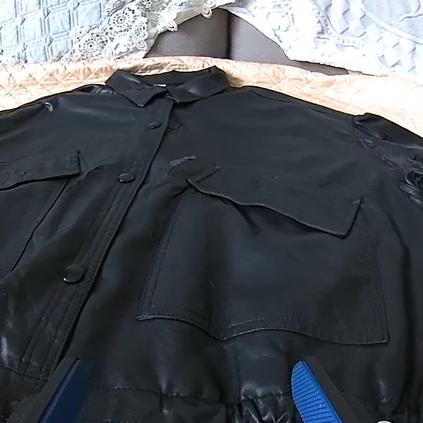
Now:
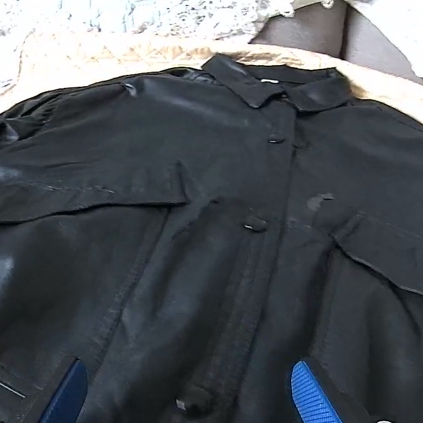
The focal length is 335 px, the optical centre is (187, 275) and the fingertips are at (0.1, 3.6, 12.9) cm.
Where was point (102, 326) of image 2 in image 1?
[19, 245]
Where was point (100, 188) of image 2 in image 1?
[22, 173]
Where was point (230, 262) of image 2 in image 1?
[103, 199]
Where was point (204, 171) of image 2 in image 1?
[95, 153]
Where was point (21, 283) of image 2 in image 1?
out of view
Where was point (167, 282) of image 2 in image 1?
[62, 216]
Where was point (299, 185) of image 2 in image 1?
[165, 151]
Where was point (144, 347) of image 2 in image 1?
[42, 249]
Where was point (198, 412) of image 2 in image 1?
[75, 282]
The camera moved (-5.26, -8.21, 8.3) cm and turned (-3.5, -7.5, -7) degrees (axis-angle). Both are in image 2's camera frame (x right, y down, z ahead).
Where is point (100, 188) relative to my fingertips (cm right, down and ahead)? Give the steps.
Match in image 1: (22, 173)
Lens distortion: too large to triangulate
Depth by eye ≈ 25.1 cm
Right of the camera ≈ -6.9 cm
Down from the camera ≈ -6.9 cm
From the fingertips = (right, down, depth) − fingertips = (-6.9, -6.9, 25.1) − (0.1, 3.6, 12.9) = (-7.0, -10.5, 12.2) cm
Between the fingers? no
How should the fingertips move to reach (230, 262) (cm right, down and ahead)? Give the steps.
Match in image 1: (103, 199)
Lens distortion: small
With the camera's turn undone = (103, 199) rotated by (3.5, 7.5, 7) degrees = (158, 172)
Parallax in y = 172 − 262 = -90 px
Pixels from centre = 172 − 275 = -103 px
Depth = (focal length × move down − pixels from centre × move ahead) / parallax = (335 × (-8.21) − (-103) × 8.3) / (-90) = (-2750.35 − (-854.9)) / (-90) = -1895.45 / (-90) = 21.1 cm
Right of the camera = (x − centre x) × depth / focal length = (230 − 187) × 21.1 / 335 = 2.7 cm
Down from the camera = (y − centre y) × depth / focal length = (262 − 275) × 21.1 / 335 = -0.8 cm
From the fingertips = (right, down, depth) − fingertips = (2.7, -0.8, 21.1) − (0.1, 3.6, 12.9) = (2.6, -4.4, 8.2) cm
Between the fingers? no
